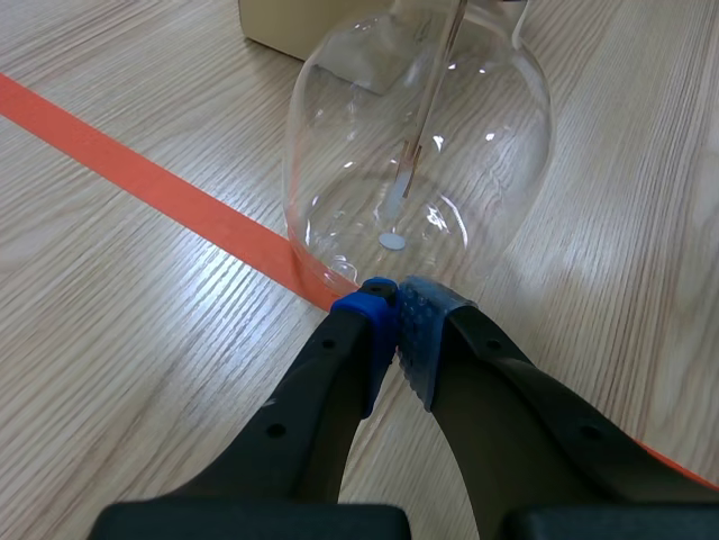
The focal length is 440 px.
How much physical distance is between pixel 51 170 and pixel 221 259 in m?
0.094

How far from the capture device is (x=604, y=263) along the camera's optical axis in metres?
0.210

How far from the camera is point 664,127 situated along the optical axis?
0.272 m

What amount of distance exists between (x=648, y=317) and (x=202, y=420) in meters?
0.192

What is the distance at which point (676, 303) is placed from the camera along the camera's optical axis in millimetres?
203

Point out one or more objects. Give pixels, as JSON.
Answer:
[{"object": "glass", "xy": [407, 169]}]

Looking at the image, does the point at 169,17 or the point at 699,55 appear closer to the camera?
the point at 169,17

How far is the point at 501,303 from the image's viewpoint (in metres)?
0.192

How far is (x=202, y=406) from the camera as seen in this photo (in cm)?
15.6

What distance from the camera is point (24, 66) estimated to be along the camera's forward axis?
0.234 metres

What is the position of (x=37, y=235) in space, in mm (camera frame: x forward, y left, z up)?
(183, 136, 18)

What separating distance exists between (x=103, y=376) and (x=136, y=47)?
0.197m

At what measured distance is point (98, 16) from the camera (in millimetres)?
262

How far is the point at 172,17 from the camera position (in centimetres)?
27.0

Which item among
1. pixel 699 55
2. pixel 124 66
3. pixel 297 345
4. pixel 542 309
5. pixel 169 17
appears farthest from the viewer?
pixel 699 55

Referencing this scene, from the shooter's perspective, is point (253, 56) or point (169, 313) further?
point (253, 56)

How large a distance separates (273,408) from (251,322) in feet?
0.348

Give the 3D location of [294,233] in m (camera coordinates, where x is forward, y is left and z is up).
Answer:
(0.192, 0.030, 0.020)
